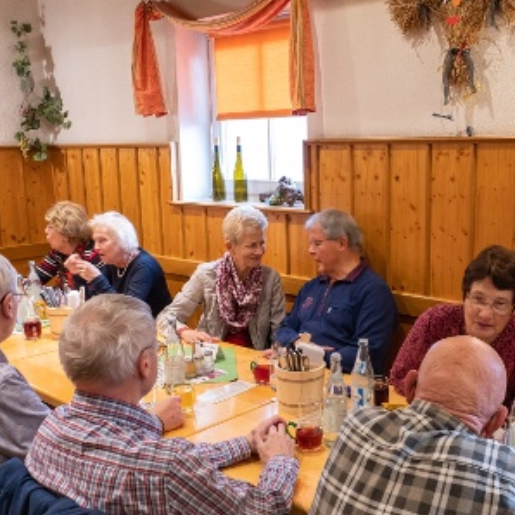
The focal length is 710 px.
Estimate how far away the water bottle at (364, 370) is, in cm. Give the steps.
Edges: (362, 338), (362, 407)
Real span ~ 22.0 cm
Span in the image = 407 - 338 = 69 px
Depth = focal length * real span / span in the image = 710 * 22.0 / 69 = 226.4 cm
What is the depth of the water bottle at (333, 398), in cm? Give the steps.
Edges: (339, 353), (329, 445)
Real span ~ 27.7 cm
Span in the image = sqrt((339 - 329)**2 + (445 - 353)**2) = 93 px
Depth = focal length * real span / span in the image = 710 * 27.7 / 93 = 211.5 cm
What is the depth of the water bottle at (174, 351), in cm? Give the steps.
Edges: (171, 318), (172, 390)
Real span ~ 26.1 cm
Span in the image = sqrt((172 - 171)**2 + (390 - 318)**2) = 72 px
Depth = focal length * real span / span in the image = 710 * 26.1 / 72 = 257.4 cm
